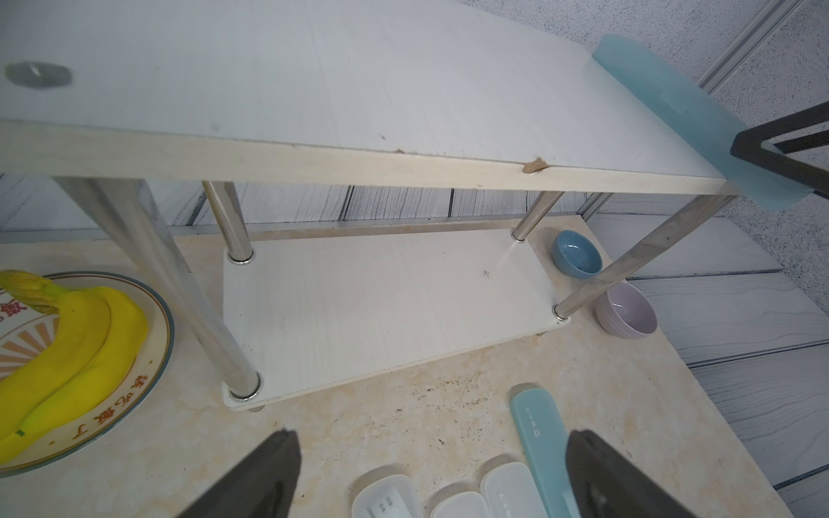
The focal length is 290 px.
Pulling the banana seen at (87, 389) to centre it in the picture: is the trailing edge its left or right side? left
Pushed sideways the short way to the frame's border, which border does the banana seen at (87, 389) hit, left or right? left
